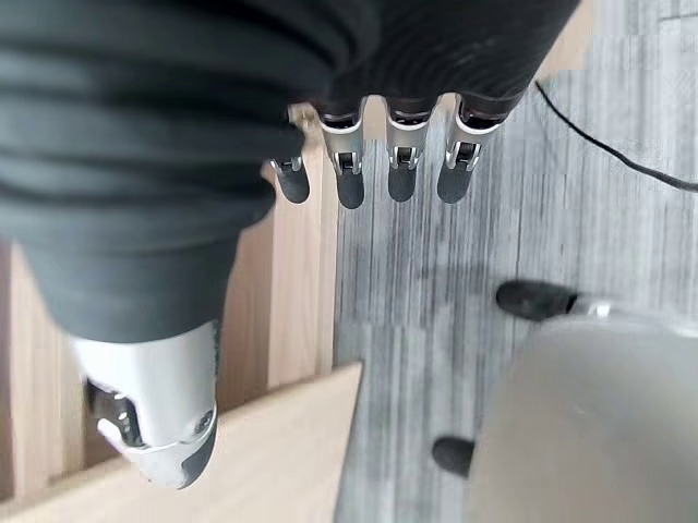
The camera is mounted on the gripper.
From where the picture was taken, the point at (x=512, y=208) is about 57.9 centimeters away.
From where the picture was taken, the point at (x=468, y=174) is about 15.9 centimeters away.
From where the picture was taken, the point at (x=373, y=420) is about 66.9 centimeters away.
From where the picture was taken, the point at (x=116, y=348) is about 6.0 centimeters away.
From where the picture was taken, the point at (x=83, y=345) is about 6.1 centimeters away.
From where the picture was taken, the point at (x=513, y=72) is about 7.4 centimeters away.
